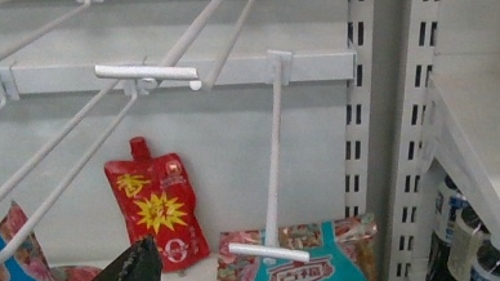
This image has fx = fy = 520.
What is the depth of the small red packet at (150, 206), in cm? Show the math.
Real size ~ 8.8 cm
Edges: (124, 216), (192, 191)
Size in pixels = sqrt((192 - 124)**2 + (216 - 191)**2) = 72 px
Depth = focal length * real size / size in pixels = 520 * 8.8 / 72 = 63.6 cm
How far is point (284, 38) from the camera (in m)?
0.541
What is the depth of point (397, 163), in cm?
64.7
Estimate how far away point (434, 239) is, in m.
0.660
